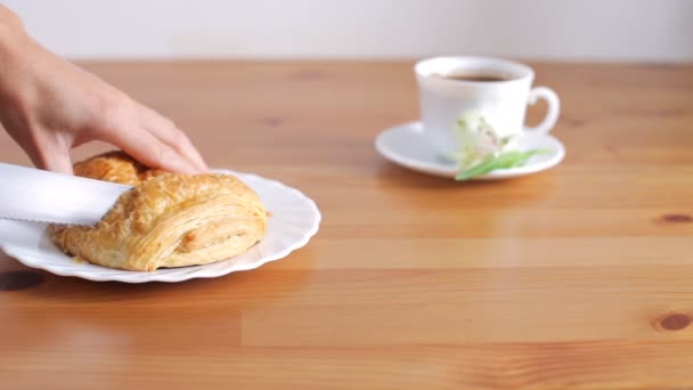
How much distance lies between the croissant seen at [164, 218] and the white saucer seen at [430, 161], point to point?
Answer: 282 millimetres
Verify: width of the white coffee cup seen at [479, 97] > 130 millimetres? Yes or no?
Answer: no
What's the 3D distance the white coffee cup seen at [479, 97] to the coffee cup rim seen at [475, 61]?
Answer: 70 millimetres
Which of the white coffee cup seen at [479, 97] and the white saucer seen at [430, 161] is the physically bigger object?
Answer: the white saucer
Which one is closer to the lens, the white saucer seen at [430, 161] or the croissant seen at [164, 218], in this image?
Answer: the croissant
